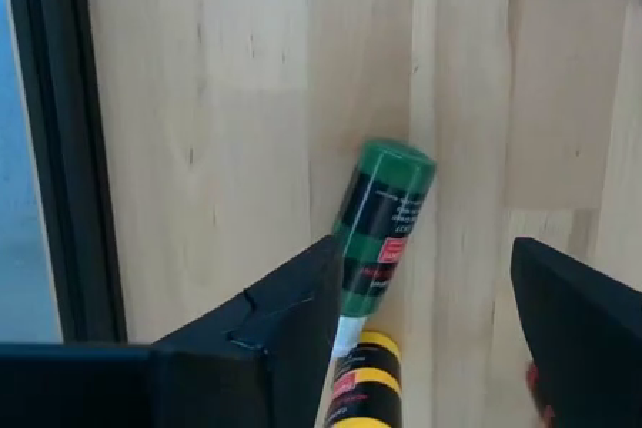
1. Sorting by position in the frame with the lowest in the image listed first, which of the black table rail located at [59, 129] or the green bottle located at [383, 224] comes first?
the green bottle
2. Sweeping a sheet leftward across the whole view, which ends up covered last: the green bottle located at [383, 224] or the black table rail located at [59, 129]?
the black table rail
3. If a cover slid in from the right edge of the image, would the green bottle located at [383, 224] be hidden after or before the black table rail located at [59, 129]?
before
